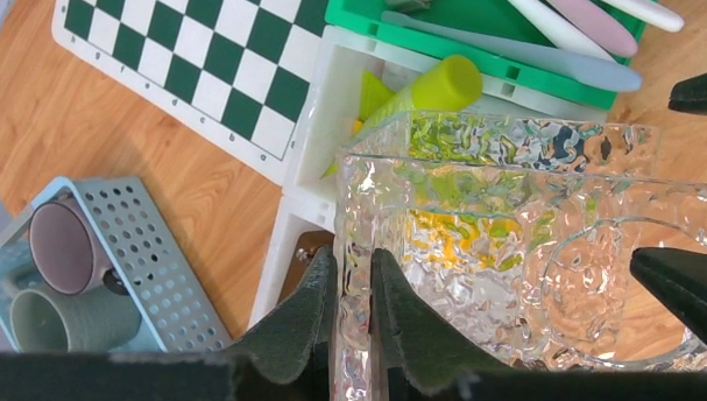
Input: The surface at (593, 92) nearer to the lens than the green-and-white checkerboard at (196, 16)?
Output: Yes.
Input: Between the white bin at (325, 111) and the surface at (281, 15), which is further from where the shot was taken? Reply in plain English.
Output: The surface at (281, 15) is further.
Input: What's the depth of the surface at (363, 56) in this frame in centimeters? Reply in plain English.
Output: Somewhere near 36.2 centimetres.
Input: Estimate, in the real 3D scene, the distance from the surface at (281, 15) to the white bin at (325, 111). Use centimeters. Reply in plain English.
Output: 12.5 centimetres or so.
Input: Depth estimate for the surface at (83, 391), please. Use centimeters. Reply in plain English.
Output: About 3.3 centimetres.
Input: What's the distance to the surface at (248, 197) from the camera position in centimeters? Reply in plain English.
Output: Close to 47.4 centimetres.
Input: What's the distance to the surface at (78, 286) from the camera position in centimeters? Reply in plain English.
Output: Close to 46.4 centimetres.
